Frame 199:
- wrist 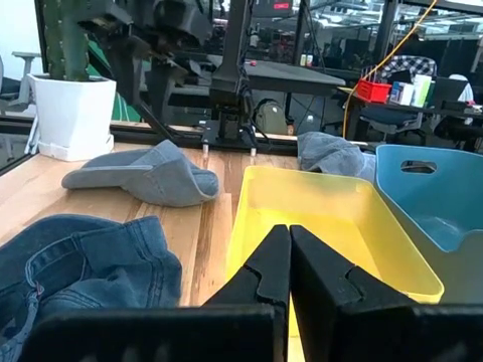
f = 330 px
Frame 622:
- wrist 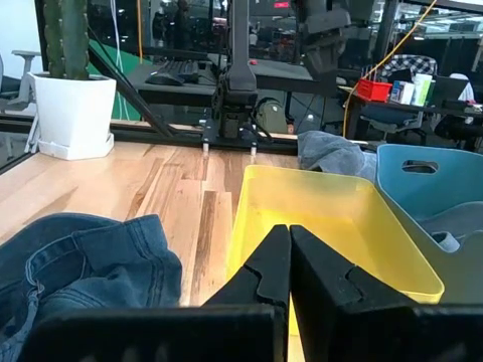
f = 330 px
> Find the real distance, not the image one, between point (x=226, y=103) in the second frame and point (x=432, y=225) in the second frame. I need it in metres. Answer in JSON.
{"value_m": 0.47}
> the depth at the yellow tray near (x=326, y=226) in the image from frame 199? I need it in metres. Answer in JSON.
{"value_m": 0.47}
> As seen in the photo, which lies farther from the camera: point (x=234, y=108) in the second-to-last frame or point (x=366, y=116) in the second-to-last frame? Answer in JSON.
{"value": "point (x=366, y=116) in the second-to-last frame"}
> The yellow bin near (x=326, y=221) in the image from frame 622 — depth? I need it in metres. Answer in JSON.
{"value_m": 0.49}
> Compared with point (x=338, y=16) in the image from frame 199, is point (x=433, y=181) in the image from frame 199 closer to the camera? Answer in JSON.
{"value": true}
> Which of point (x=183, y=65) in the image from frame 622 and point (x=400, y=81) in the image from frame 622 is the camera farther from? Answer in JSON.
{"value": "point (x=400, y=81) in the image from frame 622"}
